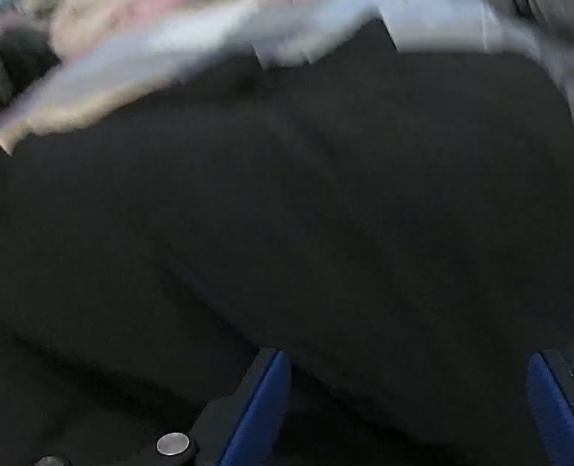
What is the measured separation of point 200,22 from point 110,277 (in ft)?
2.46

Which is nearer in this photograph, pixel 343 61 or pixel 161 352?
pixel 161 352

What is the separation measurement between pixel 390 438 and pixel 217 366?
6.8cm

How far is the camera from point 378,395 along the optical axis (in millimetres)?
135

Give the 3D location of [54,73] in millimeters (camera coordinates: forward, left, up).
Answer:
(943, 581, 368)

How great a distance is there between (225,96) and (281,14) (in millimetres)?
390

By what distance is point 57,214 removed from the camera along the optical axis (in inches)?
7.91

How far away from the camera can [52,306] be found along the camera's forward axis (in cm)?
18.9

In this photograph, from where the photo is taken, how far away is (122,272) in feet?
0.59

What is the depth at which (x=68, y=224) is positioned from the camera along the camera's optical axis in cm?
19.6

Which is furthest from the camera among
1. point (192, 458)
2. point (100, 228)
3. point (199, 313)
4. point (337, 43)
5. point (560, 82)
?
point (337, 43)

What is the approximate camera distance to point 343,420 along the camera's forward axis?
15.2 cm

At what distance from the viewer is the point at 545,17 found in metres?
0.36

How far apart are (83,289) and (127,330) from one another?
0.03 meters

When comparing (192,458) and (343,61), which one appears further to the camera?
(343,61)

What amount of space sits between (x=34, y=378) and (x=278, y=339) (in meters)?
0.18

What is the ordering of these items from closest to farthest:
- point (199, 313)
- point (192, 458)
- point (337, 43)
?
1. point (192, 458)
2. point (199, 313)
3. point (337, 43)

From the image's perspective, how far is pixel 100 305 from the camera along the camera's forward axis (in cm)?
17.9

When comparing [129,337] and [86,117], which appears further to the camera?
[86,117]

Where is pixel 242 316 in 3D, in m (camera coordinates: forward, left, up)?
(0.152, 0.016, -0.028)

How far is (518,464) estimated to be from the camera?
11.9 centimetres

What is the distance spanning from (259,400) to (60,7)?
2.02 m

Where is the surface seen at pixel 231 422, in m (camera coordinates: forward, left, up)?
(0.086, 0.013, -0.038)
